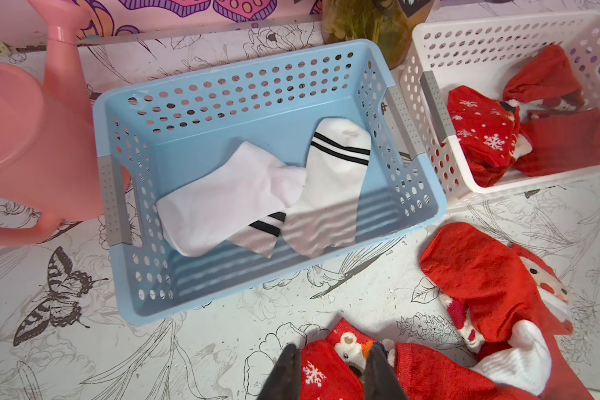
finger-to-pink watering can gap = 0.28 m.
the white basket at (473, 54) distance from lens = 0.39 m.
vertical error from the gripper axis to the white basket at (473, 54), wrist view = Up 0.10 m.
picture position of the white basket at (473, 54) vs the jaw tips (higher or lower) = Higher.
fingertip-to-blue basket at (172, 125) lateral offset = Left 0.19 m.
